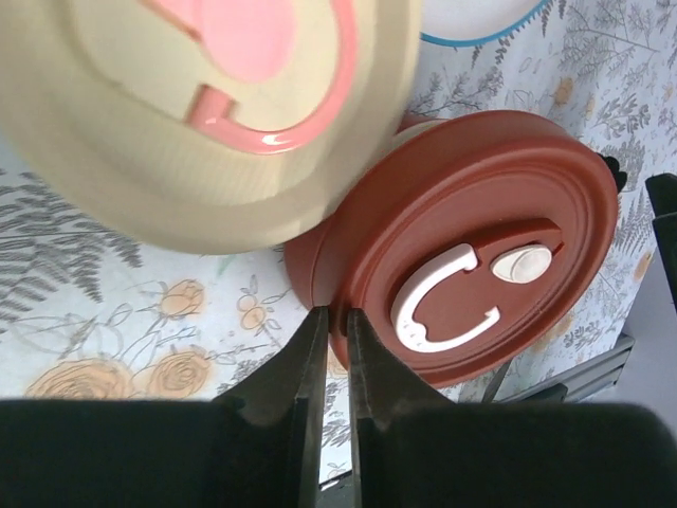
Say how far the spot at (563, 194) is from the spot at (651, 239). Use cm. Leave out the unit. 49.3
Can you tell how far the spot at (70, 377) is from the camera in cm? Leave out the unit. 17.9
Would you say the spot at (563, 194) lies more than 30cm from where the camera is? no
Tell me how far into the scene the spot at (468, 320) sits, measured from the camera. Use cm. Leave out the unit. 17.0
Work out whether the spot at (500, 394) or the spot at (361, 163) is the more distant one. spot at (500, 394)
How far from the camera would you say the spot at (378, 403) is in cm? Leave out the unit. 7.3
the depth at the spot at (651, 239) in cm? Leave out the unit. 54.1
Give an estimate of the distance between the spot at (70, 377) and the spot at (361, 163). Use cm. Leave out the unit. 14.1
